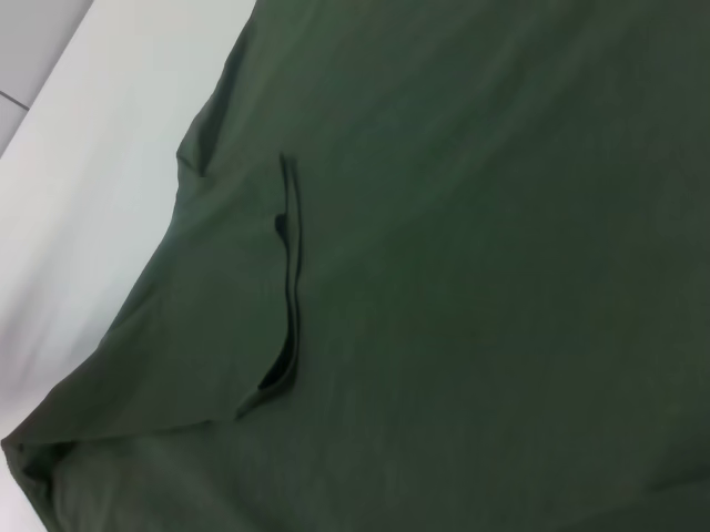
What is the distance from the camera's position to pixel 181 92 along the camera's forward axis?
1.931ft

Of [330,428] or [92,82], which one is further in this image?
[92,82]

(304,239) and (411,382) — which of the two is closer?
(411,382)

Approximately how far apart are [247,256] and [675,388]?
272mm

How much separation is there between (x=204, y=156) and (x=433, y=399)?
0.28m

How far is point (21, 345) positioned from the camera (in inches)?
22.81

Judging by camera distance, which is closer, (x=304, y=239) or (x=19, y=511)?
(x=304, y=239)

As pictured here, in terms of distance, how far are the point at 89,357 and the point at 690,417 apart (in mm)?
387

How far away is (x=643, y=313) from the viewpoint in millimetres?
297

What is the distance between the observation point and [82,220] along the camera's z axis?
60.2 cm

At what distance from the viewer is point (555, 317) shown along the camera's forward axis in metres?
0.32

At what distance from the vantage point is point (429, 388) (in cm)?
34.0

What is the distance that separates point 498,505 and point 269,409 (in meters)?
0.15

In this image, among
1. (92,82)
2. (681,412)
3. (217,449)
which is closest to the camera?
(681,412)

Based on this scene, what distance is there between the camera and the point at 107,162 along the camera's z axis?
2.020 feet

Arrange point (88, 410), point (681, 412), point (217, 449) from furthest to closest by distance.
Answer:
1. point (88, 410)
2. point (217, 449)
3. point (681, 412)

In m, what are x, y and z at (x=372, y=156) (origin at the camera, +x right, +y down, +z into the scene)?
(0.007, -0.070, 0.423)

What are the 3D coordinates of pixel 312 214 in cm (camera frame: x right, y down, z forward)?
(-3.2, -3.5, 43.3)

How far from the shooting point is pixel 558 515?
28.4 centimetres

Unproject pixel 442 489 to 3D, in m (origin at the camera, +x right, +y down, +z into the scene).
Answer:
(0.038, 0.104, 0.317)

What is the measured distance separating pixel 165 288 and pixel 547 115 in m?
0.29

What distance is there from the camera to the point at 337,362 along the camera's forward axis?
0.38 metres

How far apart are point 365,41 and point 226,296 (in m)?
0.20
